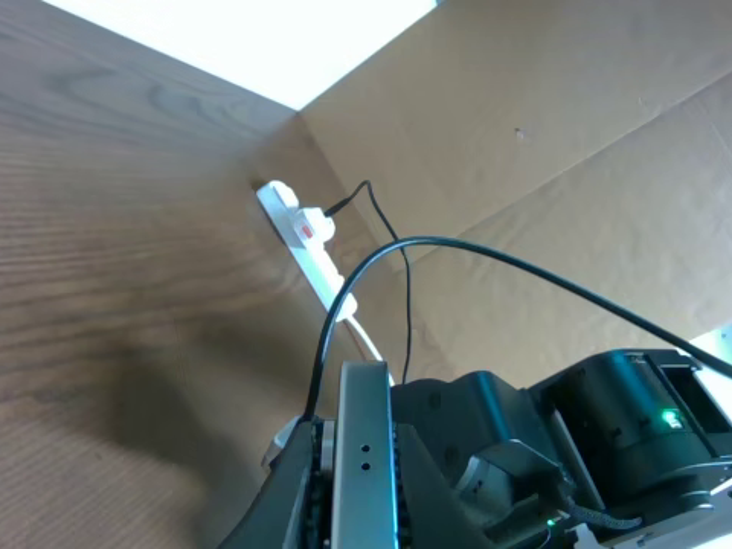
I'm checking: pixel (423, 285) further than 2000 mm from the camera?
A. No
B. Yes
A
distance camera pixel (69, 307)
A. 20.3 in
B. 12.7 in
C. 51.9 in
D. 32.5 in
B
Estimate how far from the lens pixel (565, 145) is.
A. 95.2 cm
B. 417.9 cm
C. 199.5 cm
A
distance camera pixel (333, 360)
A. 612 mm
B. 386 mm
A
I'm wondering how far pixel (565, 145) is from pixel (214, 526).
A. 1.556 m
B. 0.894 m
B
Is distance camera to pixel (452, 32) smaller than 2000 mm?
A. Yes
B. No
A
